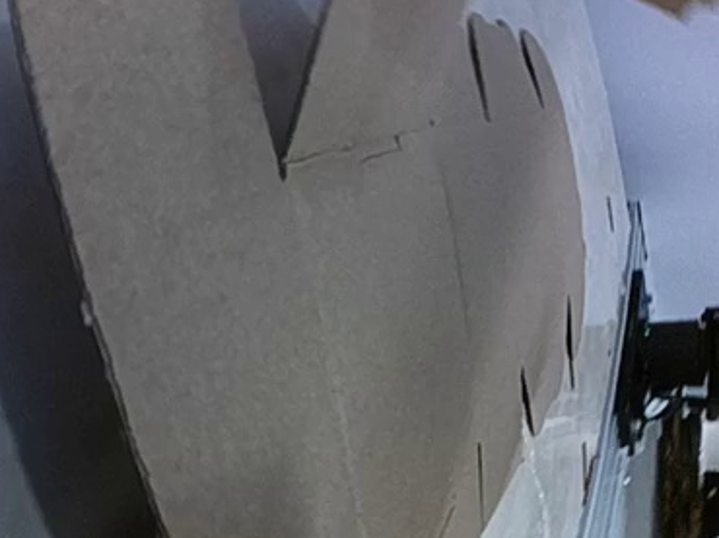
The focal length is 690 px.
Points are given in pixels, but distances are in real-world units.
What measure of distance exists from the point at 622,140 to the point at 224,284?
701 mm

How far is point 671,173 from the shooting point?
0.716 meters

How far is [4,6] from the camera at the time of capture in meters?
0.088

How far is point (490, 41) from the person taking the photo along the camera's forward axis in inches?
11.00

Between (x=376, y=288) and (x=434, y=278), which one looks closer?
(x=376, y=288)

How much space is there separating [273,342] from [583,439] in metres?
0.349

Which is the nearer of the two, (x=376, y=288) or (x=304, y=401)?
(x=304, y=401)

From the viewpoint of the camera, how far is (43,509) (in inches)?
3.54

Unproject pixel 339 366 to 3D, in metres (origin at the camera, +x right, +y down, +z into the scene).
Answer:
(-0.004, 0.021, 0.145)

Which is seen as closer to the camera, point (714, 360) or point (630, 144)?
point (714, 360)

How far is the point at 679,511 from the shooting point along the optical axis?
838 millimetres

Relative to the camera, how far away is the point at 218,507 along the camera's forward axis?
9.3cm

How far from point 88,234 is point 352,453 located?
89mm

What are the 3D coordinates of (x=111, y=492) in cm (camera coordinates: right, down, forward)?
(-3.9, 3.6, 10.2)

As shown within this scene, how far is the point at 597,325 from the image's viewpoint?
0.467 metres

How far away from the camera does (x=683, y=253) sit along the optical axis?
0.772 m

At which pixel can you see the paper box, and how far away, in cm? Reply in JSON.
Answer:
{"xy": [337, 354], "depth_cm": 14.5}

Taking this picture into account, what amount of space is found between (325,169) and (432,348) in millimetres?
73
